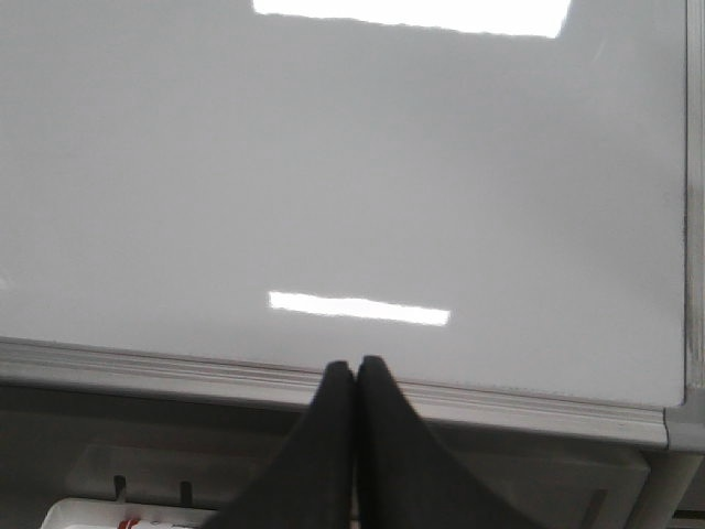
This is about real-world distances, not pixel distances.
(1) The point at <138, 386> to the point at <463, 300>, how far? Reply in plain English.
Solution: 16.6 cm or so.
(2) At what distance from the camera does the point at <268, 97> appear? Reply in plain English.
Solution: The point at <268, 97> sits about 28.2 cm away.
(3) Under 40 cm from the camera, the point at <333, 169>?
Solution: Yep
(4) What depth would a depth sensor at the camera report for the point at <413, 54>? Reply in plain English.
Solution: It's roughly 29.4 cm from the lens.
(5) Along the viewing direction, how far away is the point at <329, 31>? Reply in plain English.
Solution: Looks like 29.0 cm.
